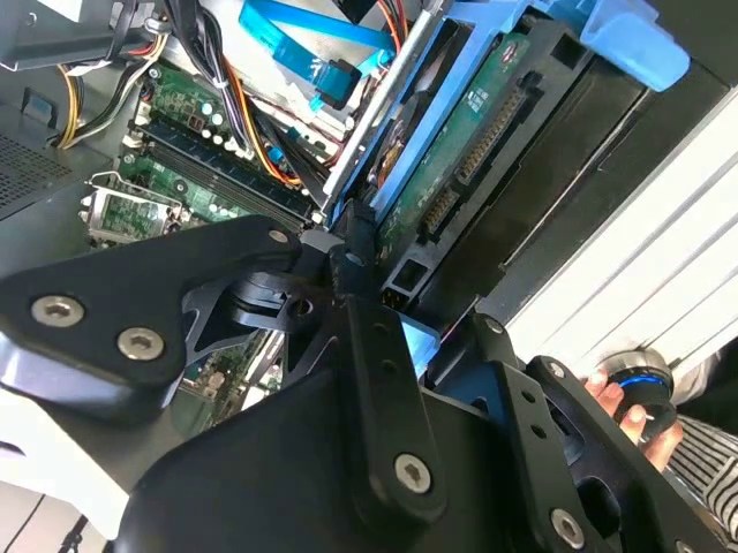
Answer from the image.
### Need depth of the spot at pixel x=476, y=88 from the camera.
12cm.

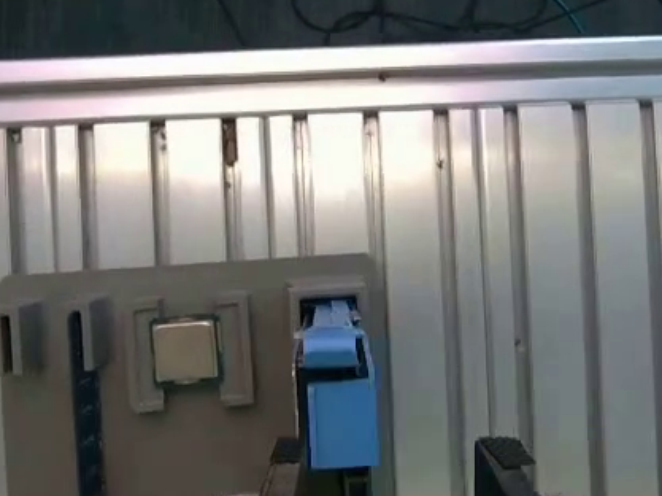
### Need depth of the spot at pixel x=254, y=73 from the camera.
35cm.

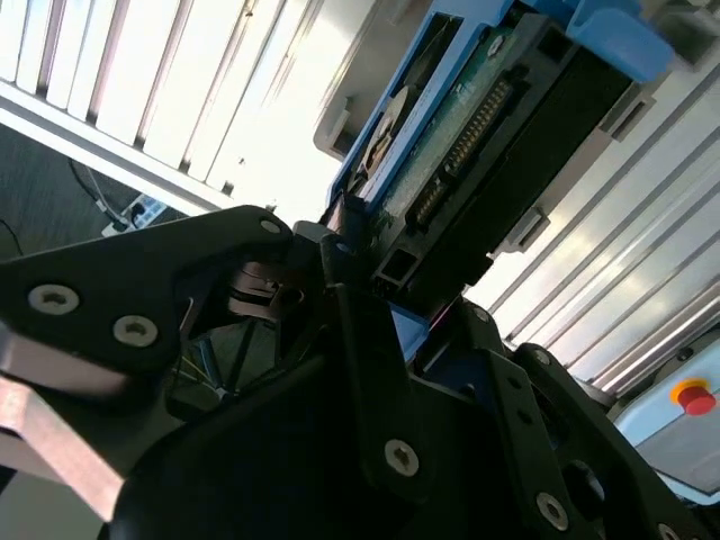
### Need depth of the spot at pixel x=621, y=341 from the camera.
47cm.

